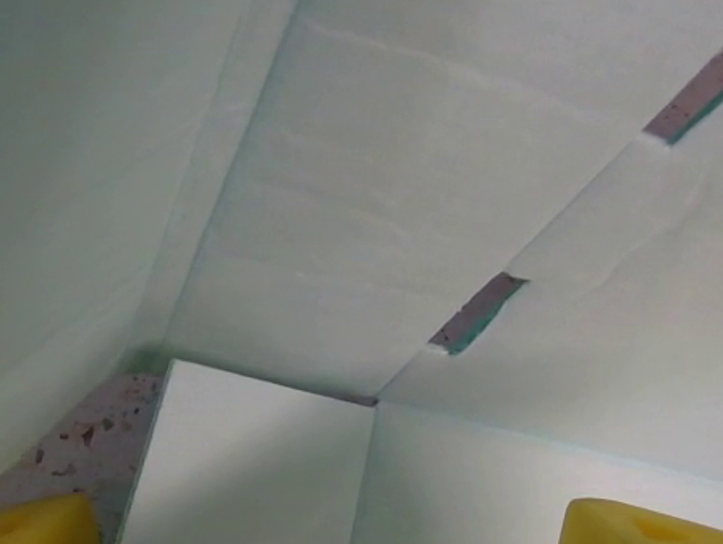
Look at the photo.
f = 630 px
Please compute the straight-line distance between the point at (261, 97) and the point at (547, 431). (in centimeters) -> 8.9
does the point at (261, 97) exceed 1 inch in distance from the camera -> Yep.
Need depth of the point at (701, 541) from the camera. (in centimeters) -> 7.6
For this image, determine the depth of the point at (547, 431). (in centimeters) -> 12.2
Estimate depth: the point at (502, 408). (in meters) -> 0.114
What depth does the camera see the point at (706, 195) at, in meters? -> 0.076
